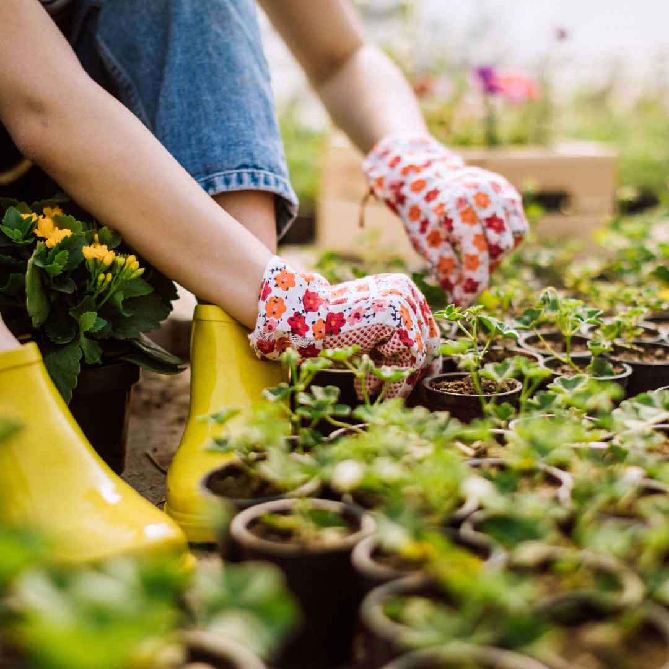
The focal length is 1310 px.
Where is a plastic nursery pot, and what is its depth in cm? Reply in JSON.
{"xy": [399, 568], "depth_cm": 88.6}
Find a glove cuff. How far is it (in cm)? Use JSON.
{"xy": [289, 311], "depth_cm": 117.0}
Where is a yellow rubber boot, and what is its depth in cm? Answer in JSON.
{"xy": [209, 394], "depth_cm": 120.6}
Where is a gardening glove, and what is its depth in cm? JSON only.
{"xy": [346, 319], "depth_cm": 117.7}
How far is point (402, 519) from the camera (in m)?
0.86
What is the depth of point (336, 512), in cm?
94.3
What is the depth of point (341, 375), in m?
1.28
